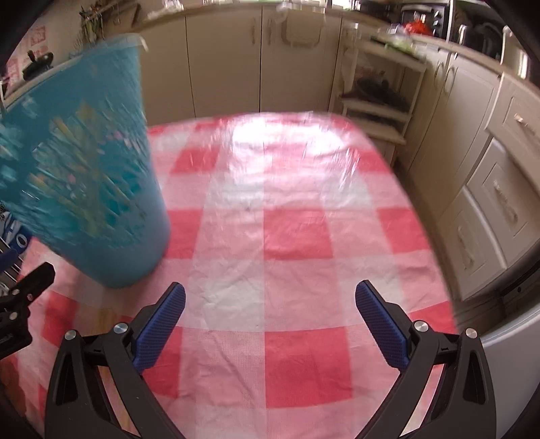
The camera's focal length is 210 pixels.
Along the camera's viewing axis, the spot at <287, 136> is 0.262 m out.
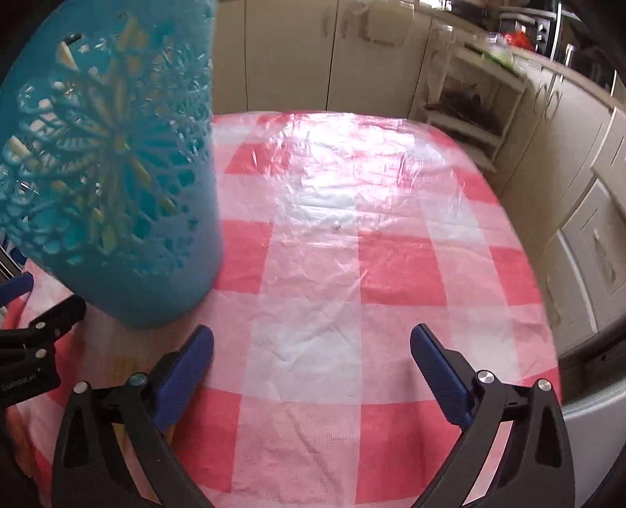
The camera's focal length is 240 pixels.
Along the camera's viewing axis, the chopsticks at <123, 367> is 0.091 m out.
